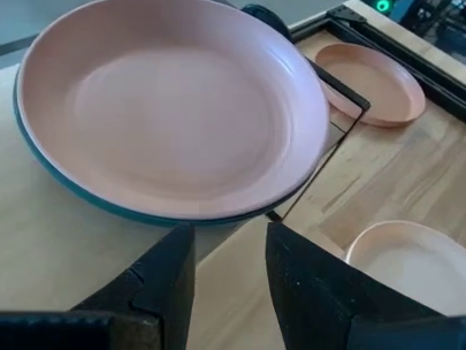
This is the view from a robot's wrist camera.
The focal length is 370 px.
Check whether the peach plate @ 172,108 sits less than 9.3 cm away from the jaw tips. no
